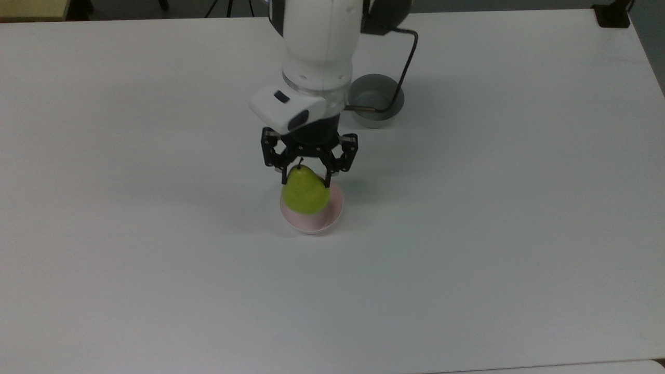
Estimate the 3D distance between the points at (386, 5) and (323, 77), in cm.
12.3
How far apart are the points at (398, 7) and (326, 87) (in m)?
0.136
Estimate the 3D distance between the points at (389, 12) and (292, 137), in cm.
20.0
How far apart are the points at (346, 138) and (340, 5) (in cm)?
23.6
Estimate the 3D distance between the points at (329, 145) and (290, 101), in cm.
13.0
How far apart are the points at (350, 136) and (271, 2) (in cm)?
22.3
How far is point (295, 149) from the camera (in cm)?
65.8
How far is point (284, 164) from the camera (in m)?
0.696
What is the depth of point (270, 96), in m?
0.555
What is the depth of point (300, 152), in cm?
66.5
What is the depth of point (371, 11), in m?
0.562
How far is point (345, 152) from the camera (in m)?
0.673
